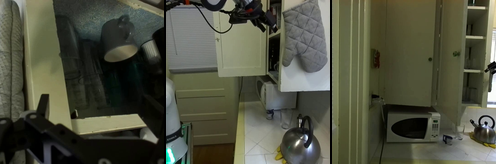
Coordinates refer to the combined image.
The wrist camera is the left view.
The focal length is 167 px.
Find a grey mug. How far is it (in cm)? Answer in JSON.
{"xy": [117, 38], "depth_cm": 46.7}
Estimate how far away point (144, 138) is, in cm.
46.4
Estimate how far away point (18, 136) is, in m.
0.11
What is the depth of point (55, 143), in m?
0.09
